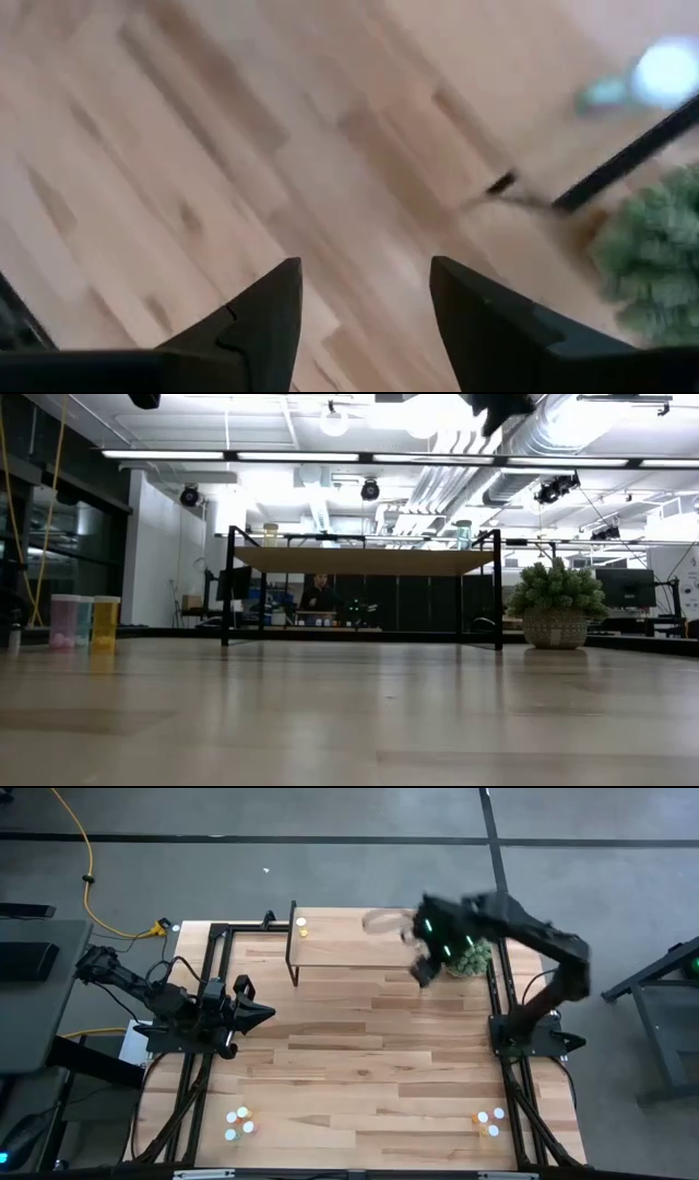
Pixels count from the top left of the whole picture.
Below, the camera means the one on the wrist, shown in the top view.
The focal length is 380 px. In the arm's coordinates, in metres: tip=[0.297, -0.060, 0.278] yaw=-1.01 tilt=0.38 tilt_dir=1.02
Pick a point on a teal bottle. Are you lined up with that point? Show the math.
Teal bottle: pixel (653, 76)
Spot straight below the gripper: (396, 219)
Gap right in the picture ~ 0.238 m
Gap up in the picture ~ 0.138 m
Picture right, in the arm's axes = (cos(yaw), sin(yaw)) = (cos(-1.01), sin(-1.01)) = (0.532, -0.847)
Picture up, in the arm's axes = (-sin(yaw), cos(yaw)) = (0.847, 0.532)
Move = gap right * picture right + gap up * picture up = 0.238 * (0.532, -0.847) + 0.138 * (0.847, 0.532) = (0.244, -0.128) m
Goal = tip + move = (0.297, -0.060) + (0.244, -0.128) = (0.541, -0.188) m
Length of the move = sqrt(0.244**2 + (-0.128)**2) = 0.276 m
Lined up (within 0.02 m)? 0.276 >= 0.02, so no
